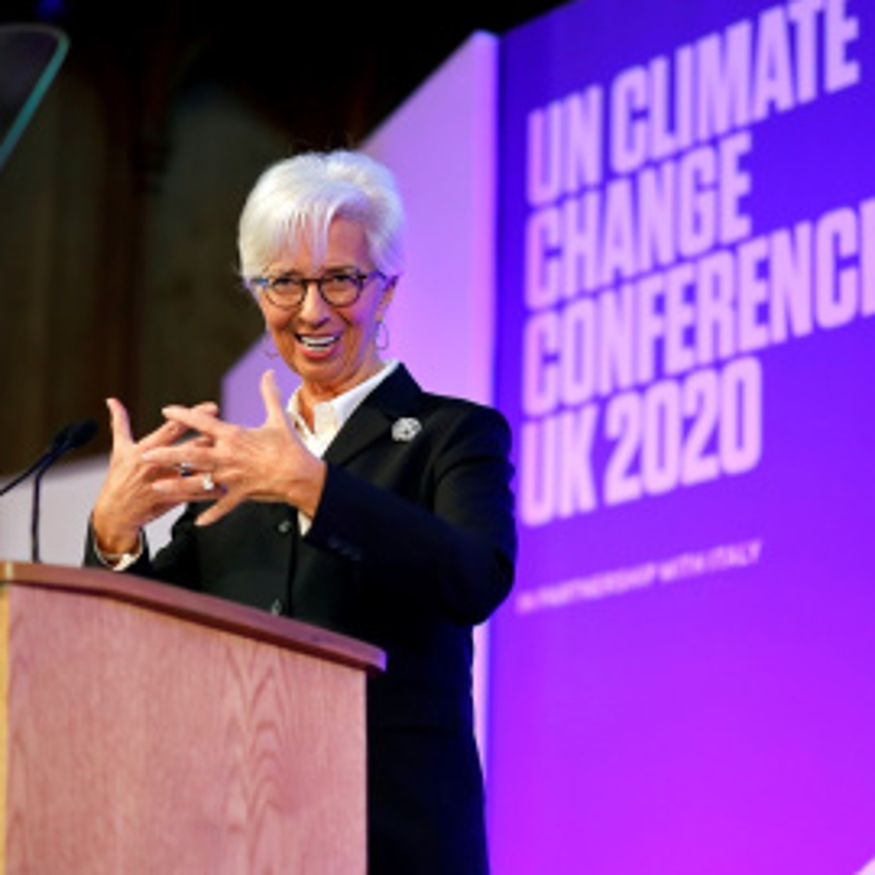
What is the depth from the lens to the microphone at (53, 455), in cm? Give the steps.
Edge pixels: (91, 418), (29, 558)
Physical span across the view ≈ 19.5 cm
Span in the image = √((91 - 29)² + (558 - 418)²) = 153 px
Focal length ≈ 4420 px
Distance = focal length × physical span / span in the image = 4420 × 19.5 / 153 = 563.3 cm
